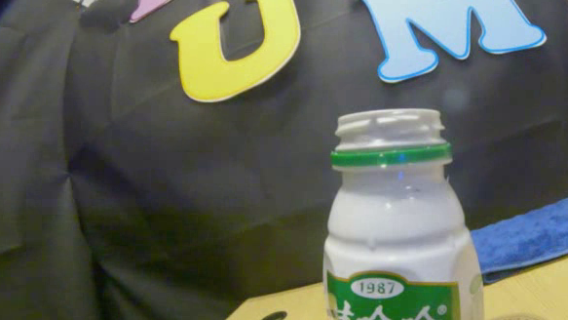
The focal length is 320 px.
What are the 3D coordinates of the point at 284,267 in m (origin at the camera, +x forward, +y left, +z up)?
(0.621, 0.011, -0.250)

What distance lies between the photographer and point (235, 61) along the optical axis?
67.1cm

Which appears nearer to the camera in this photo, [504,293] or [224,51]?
[504,293]

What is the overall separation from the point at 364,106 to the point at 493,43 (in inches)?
12.16

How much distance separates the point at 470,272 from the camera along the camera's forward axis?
3.11 inches

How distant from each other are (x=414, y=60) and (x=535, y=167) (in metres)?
0.342

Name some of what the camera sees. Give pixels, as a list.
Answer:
- white water bottle [400,290]

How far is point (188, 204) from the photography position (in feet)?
2.267

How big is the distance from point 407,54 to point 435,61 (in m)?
0.056

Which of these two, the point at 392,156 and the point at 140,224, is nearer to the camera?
the point at 392,156

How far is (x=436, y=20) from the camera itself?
0.530 meters

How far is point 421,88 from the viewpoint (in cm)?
53.8

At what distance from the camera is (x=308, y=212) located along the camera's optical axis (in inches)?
23.63

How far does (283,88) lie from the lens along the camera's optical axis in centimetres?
62.9

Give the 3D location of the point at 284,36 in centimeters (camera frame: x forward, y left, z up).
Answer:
(63.5, 1.9, 30.0)

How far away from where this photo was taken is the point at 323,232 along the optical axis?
0.591 metres

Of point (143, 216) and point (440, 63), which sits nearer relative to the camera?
point (440, 63)

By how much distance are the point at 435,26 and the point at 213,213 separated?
637 mm
